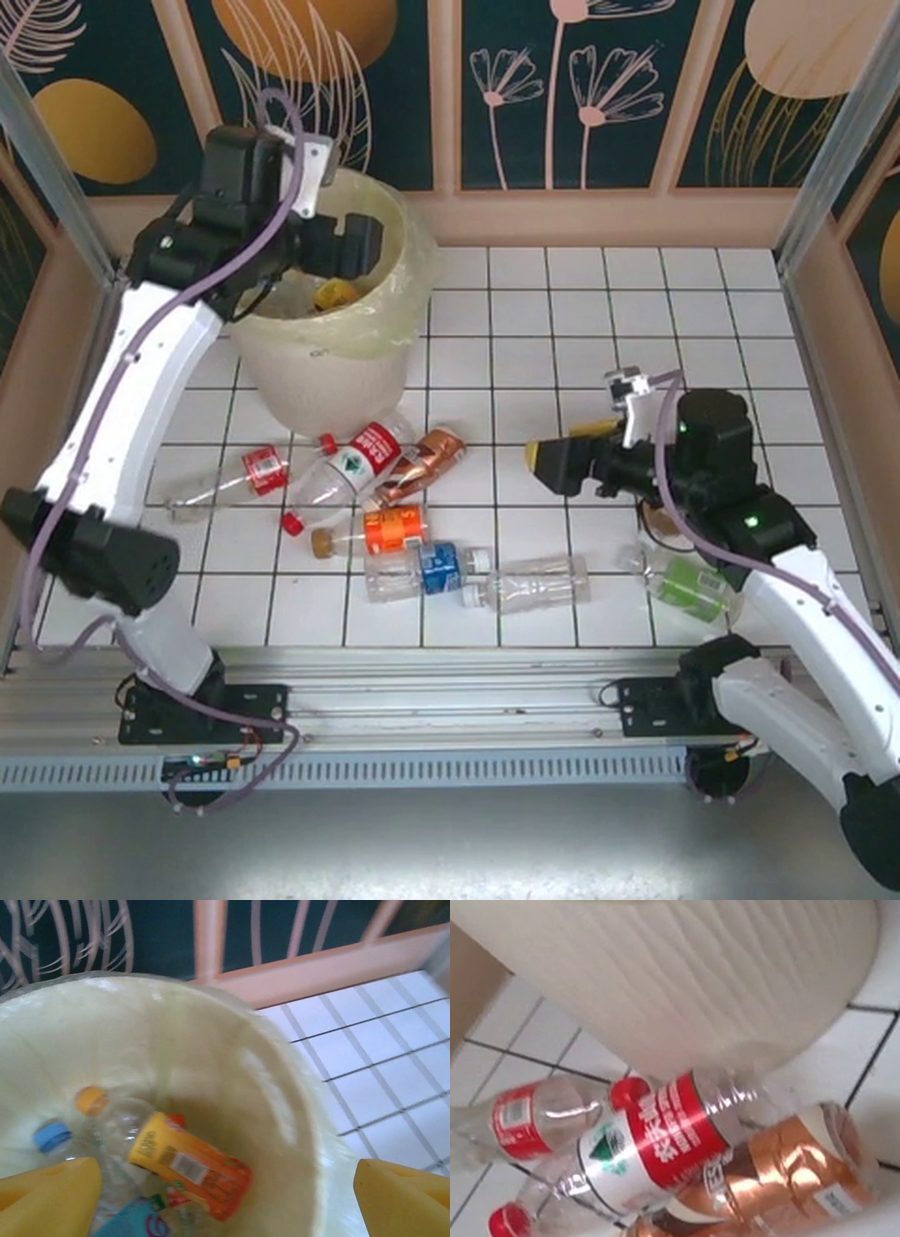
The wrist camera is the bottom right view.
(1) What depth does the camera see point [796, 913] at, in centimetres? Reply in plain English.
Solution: In this image, the depth of point [796, 913] is roughly 38.8 cm.
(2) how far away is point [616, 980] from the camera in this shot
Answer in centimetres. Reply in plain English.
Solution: From the lens, point [616, 980] is about 36.6 cm away.
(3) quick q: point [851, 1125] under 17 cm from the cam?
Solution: no
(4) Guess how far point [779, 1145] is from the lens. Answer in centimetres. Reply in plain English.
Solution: The distance from the camera to point [779, 1145] is 32.3 cm.
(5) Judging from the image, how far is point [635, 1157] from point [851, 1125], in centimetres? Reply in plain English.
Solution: Between point [635, 1157] and point [851, 1125], the distance is 13.0 cm.
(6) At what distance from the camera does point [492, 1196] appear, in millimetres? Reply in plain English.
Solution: The range from the camera to point [492, 1196] is 535 mm.
